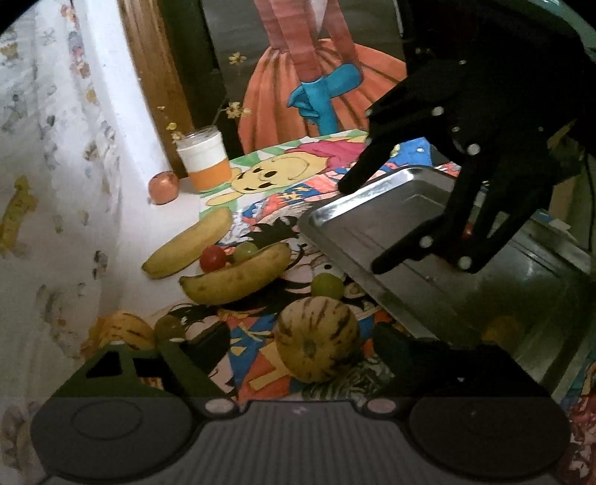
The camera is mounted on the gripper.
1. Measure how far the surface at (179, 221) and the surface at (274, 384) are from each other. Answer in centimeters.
I'd say 33.3 centimeters.
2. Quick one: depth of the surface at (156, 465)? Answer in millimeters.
Approximately 36 millimeters.
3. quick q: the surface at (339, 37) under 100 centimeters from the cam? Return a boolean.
true
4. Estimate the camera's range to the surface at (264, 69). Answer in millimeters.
The camera is 645 millimeters from the surface at (264, 69).
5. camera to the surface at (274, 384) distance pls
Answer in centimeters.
Depth: 17.0 centimeters.
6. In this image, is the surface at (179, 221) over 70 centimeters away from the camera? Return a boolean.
false
